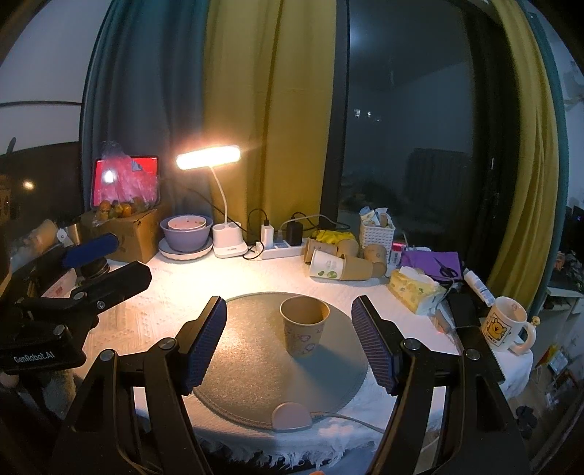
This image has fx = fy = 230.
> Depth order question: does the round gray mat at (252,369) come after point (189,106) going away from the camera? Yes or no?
no
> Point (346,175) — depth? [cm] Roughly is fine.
Roughly 73 cm from the viewpoint.
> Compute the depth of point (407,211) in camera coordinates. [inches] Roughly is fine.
About 33 in from the camera.
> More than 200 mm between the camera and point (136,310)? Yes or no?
yes
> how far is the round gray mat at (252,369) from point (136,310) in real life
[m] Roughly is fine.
They're about 0.28 m apart.
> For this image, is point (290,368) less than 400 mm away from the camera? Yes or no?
yes
